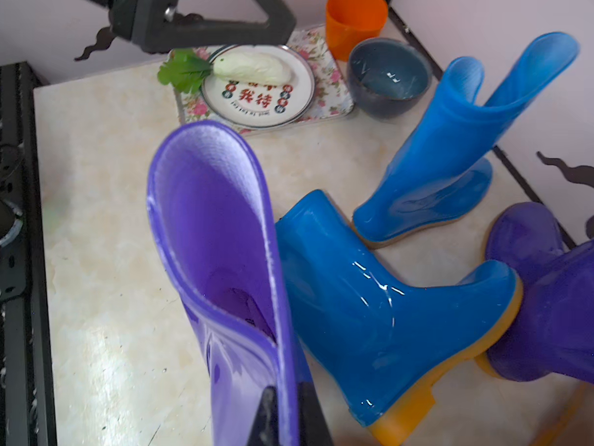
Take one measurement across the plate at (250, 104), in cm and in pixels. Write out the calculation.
True span ≈ 19.3 cm
Edge pixels: (201, 86), (314, 86)
Apparent span = 314 - 201 = 113 px
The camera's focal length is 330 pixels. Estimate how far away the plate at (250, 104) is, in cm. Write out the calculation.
Depth = focal length · true span / apparent span = 330 · 19.3 / 113 = 56.4 cm
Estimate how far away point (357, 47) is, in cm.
55.5
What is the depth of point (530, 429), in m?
0.384
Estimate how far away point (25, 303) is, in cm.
40.9
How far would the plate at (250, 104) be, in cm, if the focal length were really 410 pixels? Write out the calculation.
Depth = focal length · true span / apparent span = 410 · 19.3 / 113 = 70.0 cm
